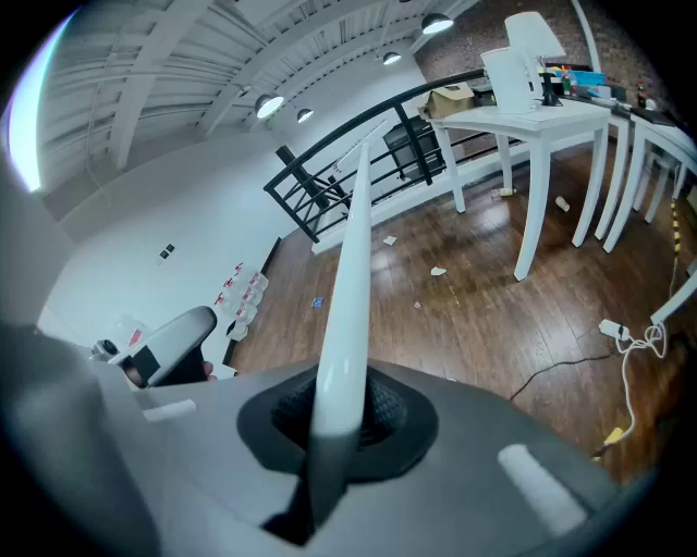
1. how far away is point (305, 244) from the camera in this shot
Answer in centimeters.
250.1 centimeters.
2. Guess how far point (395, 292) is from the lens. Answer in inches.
42.3 inches.
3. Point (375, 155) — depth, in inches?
211.1 inches.
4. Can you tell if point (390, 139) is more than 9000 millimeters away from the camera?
No.
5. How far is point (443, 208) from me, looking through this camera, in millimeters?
1289 millimeters.
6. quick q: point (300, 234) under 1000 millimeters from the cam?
No.
